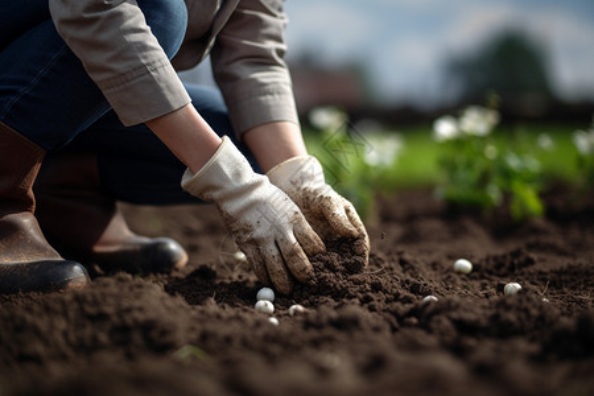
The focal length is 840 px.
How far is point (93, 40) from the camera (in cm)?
110.9
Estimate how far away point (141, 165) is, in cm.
138.7
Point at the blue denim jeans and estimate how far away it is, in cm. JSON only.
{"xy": [148, 155], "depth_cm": 136.6}
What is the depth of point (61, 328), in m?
1.03
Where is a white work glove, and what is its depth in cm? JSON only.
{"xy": [258, 218], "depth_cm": 118.6}
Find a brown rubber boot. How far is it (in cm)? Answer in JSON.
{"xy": [95, 221], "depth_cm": 137.3}
